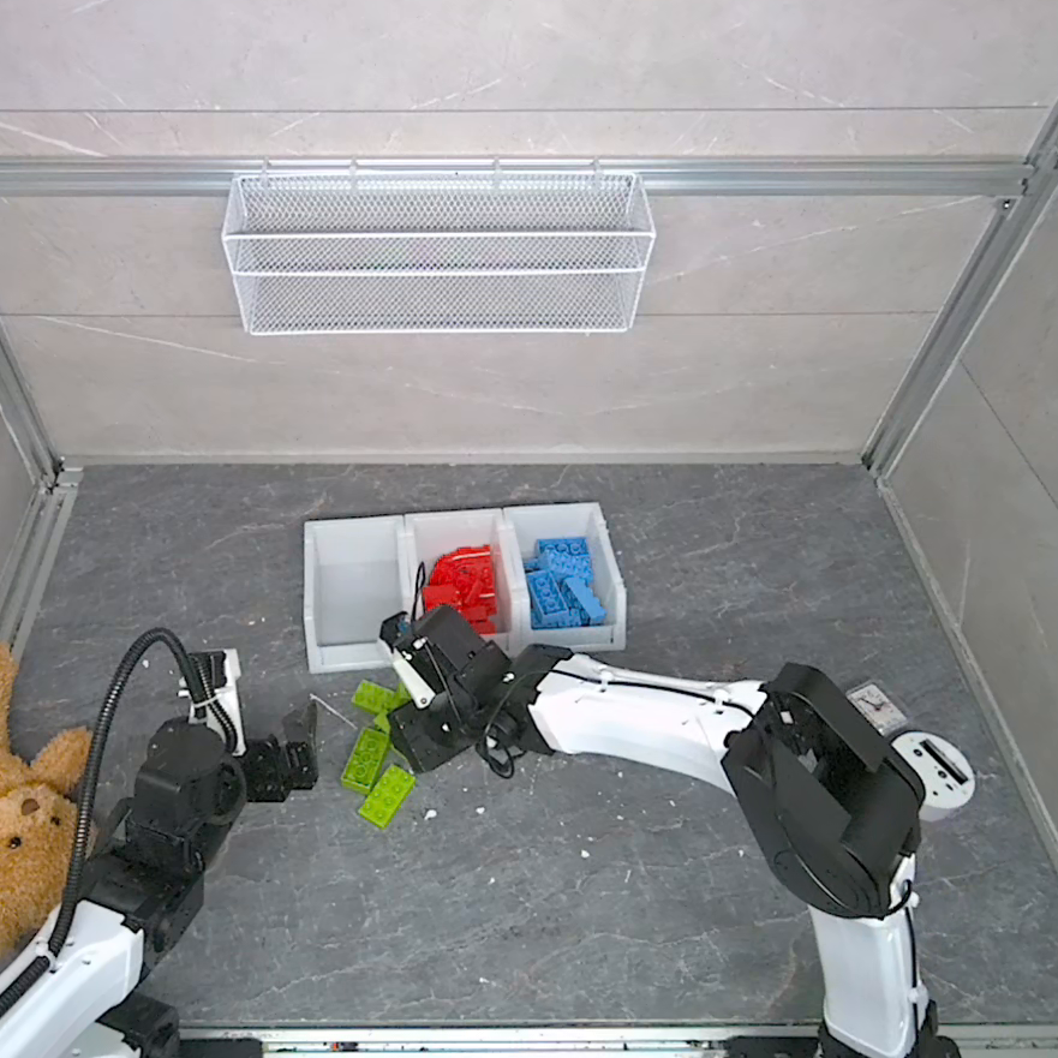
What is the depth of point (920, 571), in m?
1.177
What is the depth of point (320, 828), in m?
0.901
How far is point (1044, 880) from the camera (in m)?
0.868
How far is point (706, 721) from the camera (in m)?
0.556
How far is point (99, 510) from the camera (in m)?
1.177
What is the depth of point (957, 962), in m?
0.823
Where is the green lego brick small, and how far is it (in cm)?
(384, 806), 90.8 cm
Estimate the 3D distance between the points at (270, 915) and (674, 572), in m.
0.629
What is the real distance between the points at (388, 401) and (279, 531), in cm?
23.0
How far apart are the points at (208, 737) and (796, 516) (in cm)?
86.0
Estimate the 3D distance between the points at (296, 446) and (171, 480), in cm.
18.0
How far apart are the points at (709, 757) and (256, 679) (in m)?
0.596
